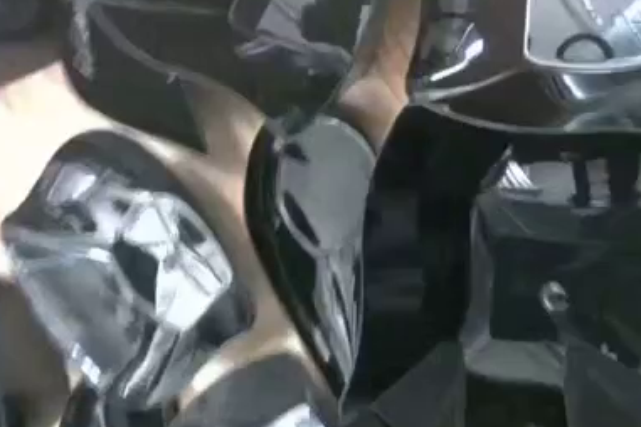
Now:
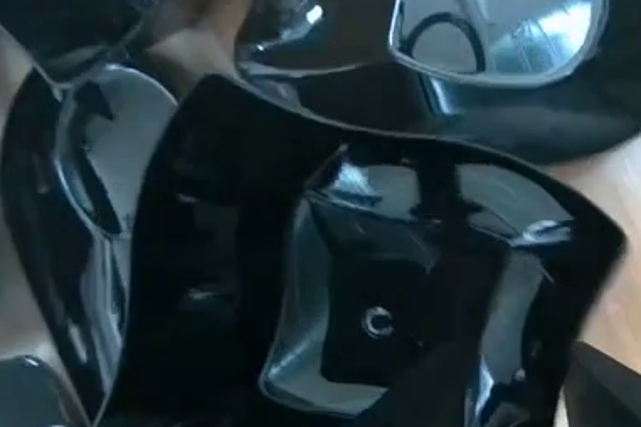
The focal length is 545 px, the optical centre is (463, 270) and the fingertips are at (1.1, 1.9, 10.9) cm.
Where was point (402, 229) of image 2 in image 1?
[564, 214]
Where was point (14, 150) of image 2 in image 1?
[254, 195]
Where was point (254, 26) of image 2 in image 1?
[422, 64]
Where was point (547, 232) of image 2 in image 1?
out of view
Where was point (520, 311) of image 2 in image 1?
out of view
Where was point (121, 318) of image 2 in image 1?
[347, 322]
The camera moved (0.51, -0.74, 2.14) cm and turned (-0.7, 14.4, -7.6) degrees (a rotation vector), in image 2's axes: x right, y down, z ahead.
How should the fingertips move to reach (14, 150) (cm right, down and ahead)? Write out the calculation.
Match in image 1: (254, 195)
Lens distortion: small
Without the rotation = (254, 195) rotated by (0.7, -14.4, 7.6) degrees = (91, 136)
Disparity in x = 91 - 14 = 77 px
Pixels from centre = 91 - 463 = -372 px
Depth = (focal length * move right - pixels from centre * move ahead) / disparity = (545 * 0.51 - (-372) * 2.14) / 77 = (277.95 - (-796.08)) / 77 = 1074.03 / 77 = 13.9 cm
Right of the camera ≈ -11.6 cm
Down from the camera ≈ -3.1 cm
From the fingertips = (right, down, depth) - fingertips = (-11.6, -3.1, 13.9) - (1.1, 1.9, 10.9) = (-12.7, -5.0, 3.0) cm
Would the fingertips close on that exact spot? no
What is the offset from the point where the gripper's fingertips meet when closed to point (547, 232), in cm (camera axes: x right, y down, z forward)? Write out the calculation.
Match in image 1: out of view, so can't triangulate
Estimated depth ≈ 13.1 cm
Right of the camera = (x - centre x) * depth / focal length = (547 - 463) * 13.1 / 545 = 2.0 cm
Down from the camera = (y - centre y) * depth / focal length = (232 - 270) * 13.1 / 545 = -0.9 cm
From the fingertips = (right, down, depth) - fingertips = (2.0, -0.9, 13.1) - (1.1, 1.9, 10.9) = (0.9, -2.8, 2.2) cm
Would the fingertips close on that exact spot? no
